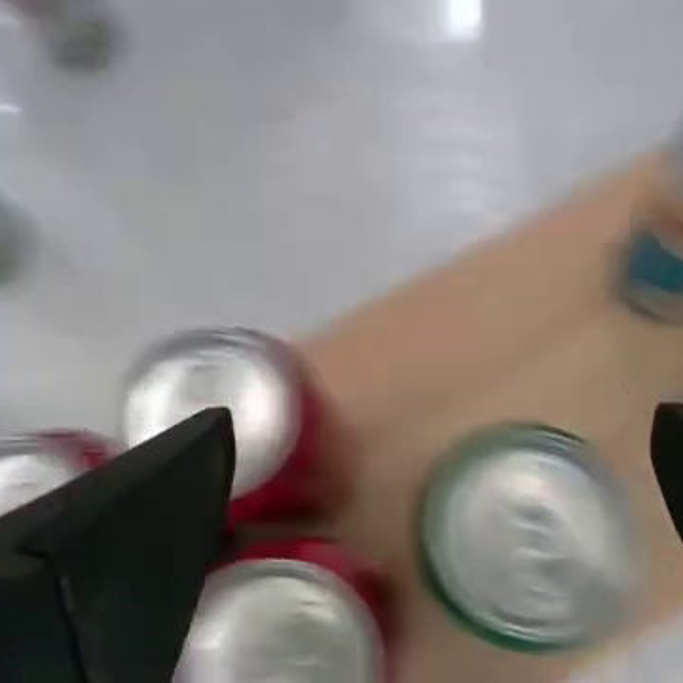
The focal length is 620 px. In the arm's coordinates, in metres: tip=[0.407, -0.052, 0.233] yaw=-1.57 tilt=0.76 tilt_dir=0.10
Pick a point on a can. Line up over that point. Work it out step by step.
Can: pixel (524, 534)
Going straight down, the gripper lands at: (447, 503)
Offset right in the image: about 0.021 m
Offset up in the image: about -0.008 m
Image right, in the arm's axes = (cos(yaw), sin(yaw)) = (cos(-1.57), sin(-1.57)) = (0.001, -1.000)
Image up, in the arm's axes = (-sin(yaw), cos(yaw)) = (1.000, 0.001)
Move = offset right * image right + offset up * image up = 0.021 * (0.001, -1.000) + (-0.008) * (1.000, 0.001) = (-0.008, -0.021) m
Target = tip + move = (0.407, -0.052) + (-0.008, -0.021) = (0.399, -0.073) m
Length of the move = sqrt((-0.008)^2 + (-0.021)^2) = 0.022 m
Lined up to begin with (within 0.02 m)? 0.022 >= 0.02, so no
